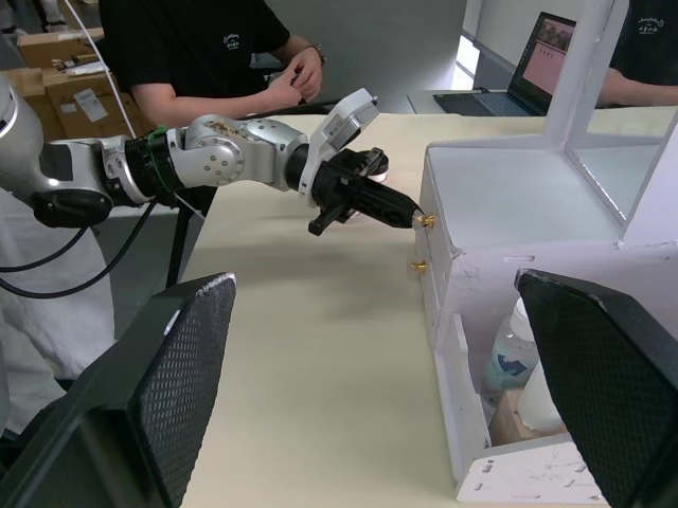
Between the surface at 185,306 and the surface at 310,456, the one that lies farther from the camera is the surface at 310,456.
From the look of it, the surface at 520,73 is 119 centimeters from the camera.
The surface at 465,182 sits 35 centimeters from the camera.
The distance from the camera to the surface at 160,446 is 6 centimeters.
